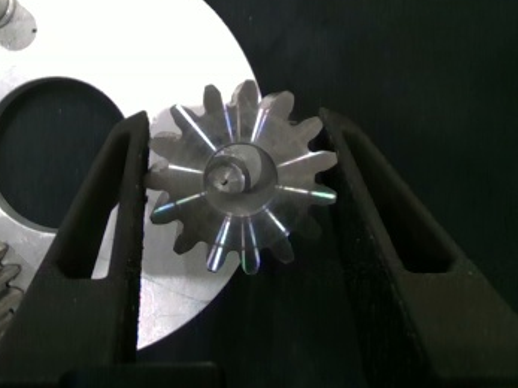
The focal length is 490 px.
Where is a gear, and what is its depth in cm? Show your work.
Pixel: (235, 181)
Endpoints: (241, 85), (241, 260)
Size in the image = 260 − 85 = 175 px
Real size ≈ 3.7 cm
Depth = focal length × real size / size in the image = 490 × 3.7 / 175 = 10.4 cm
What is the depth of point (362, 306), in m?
0.09
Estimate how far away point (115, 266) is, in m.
0.08
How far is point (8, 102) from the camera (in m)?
0.16
